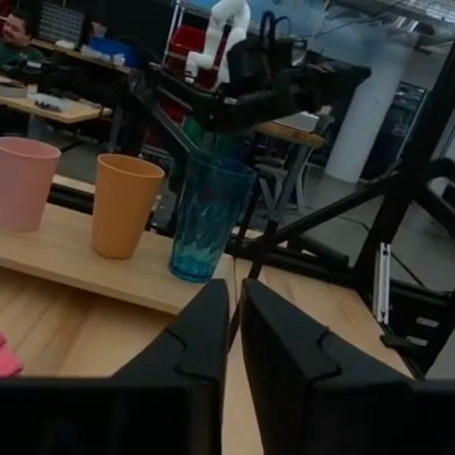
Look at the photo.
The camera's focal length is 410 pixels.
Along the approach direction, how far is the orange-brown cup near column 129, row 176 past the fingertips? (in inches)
14.9
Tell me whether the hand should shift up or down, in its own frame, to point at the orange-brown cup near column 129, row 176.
down
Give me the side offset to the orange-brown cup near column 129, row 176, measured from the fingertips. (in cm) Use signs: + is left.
9.9
